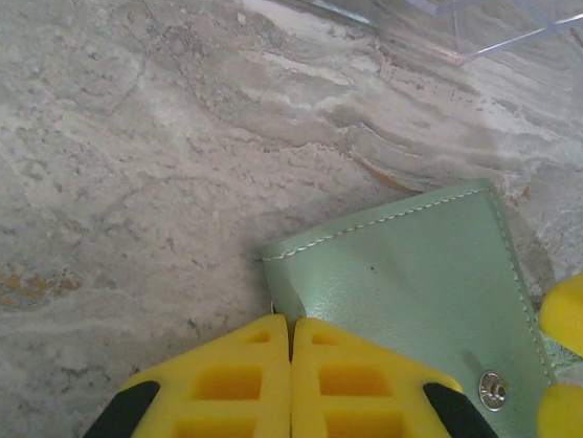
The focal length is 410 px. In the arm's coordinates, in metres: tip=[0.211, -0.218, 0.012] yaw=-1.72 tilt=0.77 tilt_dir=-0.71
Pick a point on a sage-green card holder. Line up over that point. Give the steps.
Sage-green card holder: pixel (418, 275)
Going straight down, the gripper lands at: (281, 338)
Error right in the image ≈ 0.032 m
Error up in the image ≈ 0.014 m
Image right, in the arm's axes = (cos(yaw), sin(yaw)) = (cos(-1.72), sin(-1.72)) = (-0.149, -0.989)
Image up, in the arm's axes = (-sin(yaw), cos(yaw)) = (0.989, -0.149)
Move = error right × image right + error up × image up = 0.032 × (-0.149, -0.989) + 0.014 × (0.989, -0.149) = (0.009, -0.034) m
New position = tip + move = (0.211, -0.218) + (0.009, -0.034) = (0.220, -0.252) m
Length of the move = √(0.009² + (-0.034)²) = 0.035 m
Lined up before the move (within 0.02 m)? 0.035 ≥ 0.02, so no
